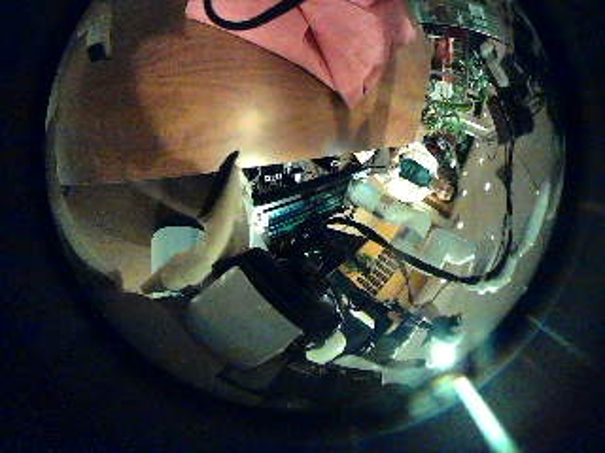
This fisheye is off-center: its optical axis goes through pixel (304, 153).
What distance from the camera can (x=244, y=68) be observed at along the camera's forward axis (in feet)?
0.478

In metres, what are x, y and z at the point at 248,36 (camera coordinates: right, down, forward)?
(-0.060, -0.124, 0.118)

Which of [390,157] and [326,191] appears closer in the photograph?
[326,191]

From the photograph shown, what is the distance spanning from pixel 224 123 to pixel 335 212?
1.722ft

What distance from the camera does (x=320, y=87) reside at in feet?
0.728

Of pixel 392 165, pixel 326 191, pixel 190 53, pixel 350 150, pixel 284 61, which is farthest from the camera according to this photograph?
pixel 392 165

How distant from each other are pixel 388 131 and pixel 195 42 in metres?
0.539

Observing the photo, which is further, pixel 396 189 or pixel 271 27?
pixel 396 189

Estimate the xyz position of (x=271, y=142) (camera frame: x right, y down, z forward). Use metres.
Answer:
(-0.049, -0.015, 0.206)

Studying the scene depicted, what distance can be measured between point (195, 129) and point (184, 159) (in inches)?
1.59

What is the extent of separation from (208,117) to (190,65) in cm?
6.4

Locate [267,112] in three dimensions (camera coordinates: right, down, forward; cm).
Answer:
(-5.0, -5.5, 18.6)

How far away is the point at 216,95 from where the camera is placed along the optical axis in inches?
5.47

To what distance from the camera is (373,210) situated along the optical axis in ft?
1.503

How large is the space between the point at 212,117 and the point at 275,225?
319 millimetres

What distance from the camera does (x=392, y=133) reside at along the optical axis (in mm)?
483

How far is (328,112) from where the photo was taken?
25.2cm

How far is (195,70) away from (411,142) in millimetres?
986

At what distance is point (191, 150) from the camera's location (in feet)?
0.466

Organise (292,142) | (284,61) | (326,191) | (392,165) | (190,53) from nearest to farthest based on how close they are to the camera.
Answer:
(190,53) < (284,61) < (292,142) < (326,191) < (392,165)

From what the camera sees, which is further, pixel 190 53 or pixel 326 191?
pixel 326 191

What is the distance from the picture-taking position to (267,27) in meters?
0.118

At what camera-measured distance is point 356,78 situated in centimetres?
21.6
